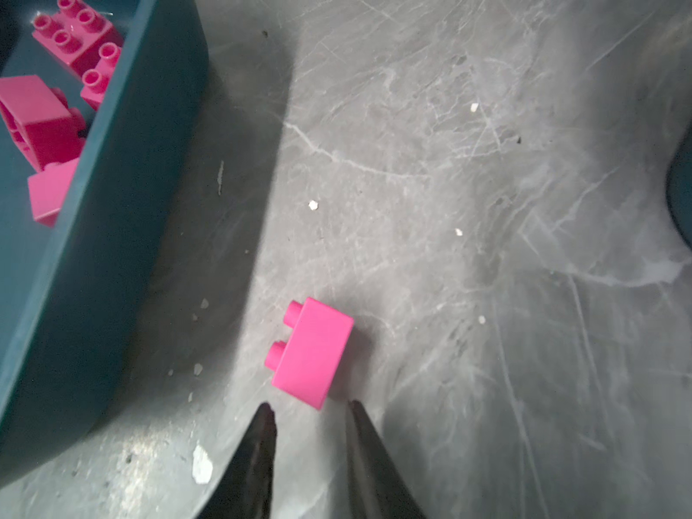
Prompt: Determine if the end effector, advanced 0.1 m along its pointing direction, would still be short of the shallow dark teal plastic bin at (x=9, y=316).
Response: No

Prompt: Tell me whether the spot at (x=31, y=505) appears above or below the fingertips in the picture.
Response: Below

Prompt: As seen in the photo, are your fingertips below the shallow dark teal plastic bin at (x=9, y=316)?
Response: Yes

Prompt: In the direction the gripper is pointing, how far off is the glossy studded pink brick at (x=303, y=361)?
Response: 12 mm

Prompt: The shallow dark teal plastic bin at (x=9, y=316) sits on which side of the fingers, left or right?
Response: Left

